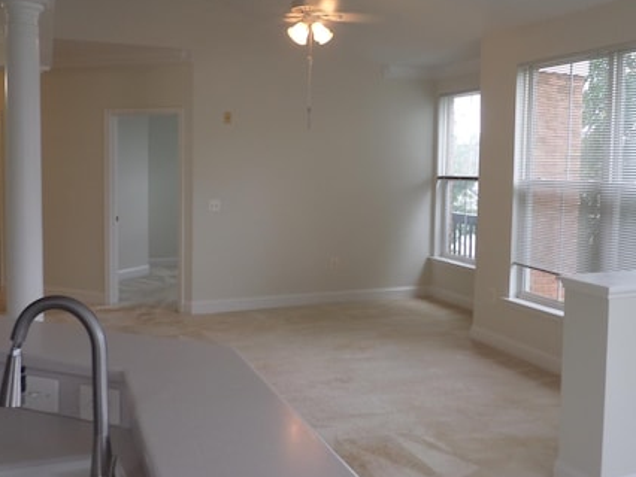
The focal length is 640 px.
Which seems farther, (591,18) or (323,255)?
(323,255)

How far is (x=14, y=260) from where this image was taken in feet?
11.5

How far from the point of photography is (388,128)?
7.11 m

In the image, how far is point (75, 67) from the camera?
6.69m

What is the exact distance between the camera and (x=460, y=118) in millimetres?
6961

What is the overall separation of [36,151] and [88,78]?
11.6 feet

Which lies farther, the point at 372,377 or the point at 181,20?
the point at 181,20

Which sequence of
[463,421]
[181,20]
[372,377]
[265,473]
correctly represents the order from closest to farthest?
[265,473] < [463,421] < [372,377] < [181,20]

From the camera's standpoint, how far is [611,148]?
163 inches

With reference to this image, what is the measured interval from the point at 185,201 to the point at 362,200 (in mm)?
1925

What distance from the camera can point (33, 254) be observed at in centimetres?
354

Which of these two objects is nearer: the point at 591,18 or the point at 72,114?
the point at 591,18

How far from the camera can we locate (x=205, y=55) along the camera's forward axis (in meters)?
6.27

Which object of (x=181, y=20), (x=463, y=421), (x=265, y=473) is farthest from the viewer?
(x=181, y=20)

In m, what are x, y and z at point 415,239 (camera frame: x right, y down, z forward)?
(1.15, 0.01, 7.42)

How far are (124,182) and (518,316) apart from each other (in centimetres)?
523

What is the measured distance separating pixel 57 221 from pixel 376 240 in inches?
135

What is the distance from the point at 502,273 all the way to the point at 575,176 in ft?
3.57

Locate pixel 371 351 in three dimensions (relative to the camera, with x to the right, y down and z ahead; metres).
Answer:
(0.45, 0.93, 5.31)

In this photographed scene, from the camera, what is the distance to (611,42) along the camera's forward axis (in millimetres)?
4011

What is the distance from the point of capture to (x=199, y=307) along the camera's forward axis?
6.53 meters

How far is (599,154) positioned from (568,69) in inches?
28.0

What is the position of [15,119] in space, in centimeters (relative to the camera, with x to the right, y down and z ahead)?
(-156, -62, 342)
